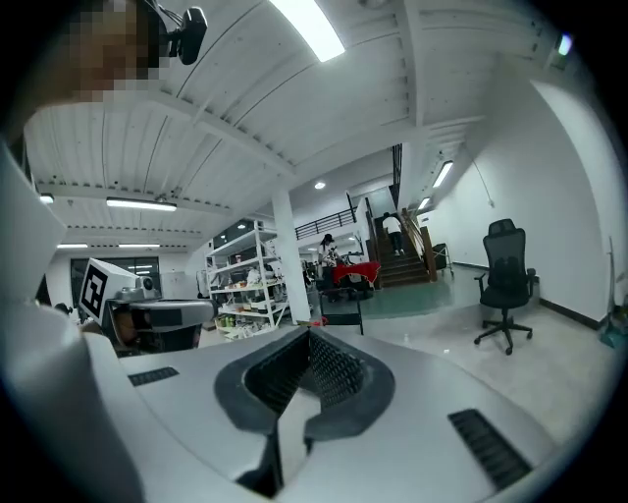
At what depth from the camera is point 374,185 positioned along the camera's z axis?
7924 mm

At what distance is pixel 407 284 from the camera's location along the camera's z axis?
318.0 cm

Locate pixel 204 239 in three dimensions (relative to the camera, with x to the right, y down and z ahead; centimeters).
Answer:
(-344.1, -51.7, 411.4)

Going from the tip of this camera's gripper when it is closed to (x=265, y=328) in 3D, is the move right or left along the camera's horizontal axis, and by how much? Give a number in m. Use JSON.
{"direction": "left", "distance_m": 0.727}

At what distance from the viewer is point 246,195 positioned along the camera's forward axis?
2.88 m

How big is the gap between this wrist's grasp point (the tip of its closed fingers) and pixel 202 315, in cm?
13.0

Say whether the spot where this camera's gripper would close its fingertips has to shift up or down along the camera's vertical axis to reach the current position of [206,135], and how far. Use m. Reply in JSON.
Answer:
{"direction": "up", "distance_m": 1.458}

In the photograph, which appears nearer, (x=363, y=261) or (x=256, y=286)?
(x=256, y=286)

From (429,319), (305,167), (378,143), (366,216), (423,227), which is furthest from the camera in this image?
(366,216)

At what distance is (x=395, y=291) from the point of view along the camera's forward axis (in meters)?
2.90

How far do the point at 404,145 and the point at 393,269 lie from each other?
2929 mm

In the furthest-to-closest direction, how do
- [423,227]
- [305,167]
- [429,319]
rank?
1. [423,227]
2. [305,167]
3. [429,319]

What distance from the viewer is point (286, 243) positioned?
2.40m

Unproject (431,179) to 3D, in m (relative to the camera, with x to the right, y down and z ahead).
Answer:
(3.195, -2.059, 3.143)

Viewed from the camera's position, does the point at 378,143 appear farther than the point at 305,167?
No

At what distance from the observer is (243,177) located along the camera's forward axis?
7.443 feet

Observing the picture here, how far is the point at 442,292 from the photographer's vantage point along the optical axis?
2029mm

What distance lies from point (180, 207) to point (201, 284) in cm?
400.1

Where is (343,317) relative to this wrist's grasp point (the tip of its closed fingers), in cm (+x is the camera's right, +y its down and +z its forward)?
(37.4, 68.6, 156.4)

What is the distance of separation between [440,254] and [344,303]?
2.58 m

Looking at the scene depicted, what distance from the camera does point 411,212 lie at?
4.74 meters

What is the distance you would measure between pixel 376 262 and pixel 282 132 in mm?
2711

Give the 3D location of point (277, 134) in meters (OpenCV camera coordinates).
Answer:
(-0.453, -1.539, 1.557)

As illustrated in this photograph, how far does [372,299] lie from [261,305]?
2.08 meters

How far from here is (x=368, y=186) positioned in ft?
26.48

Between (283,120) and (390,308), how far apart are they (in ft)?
9.60
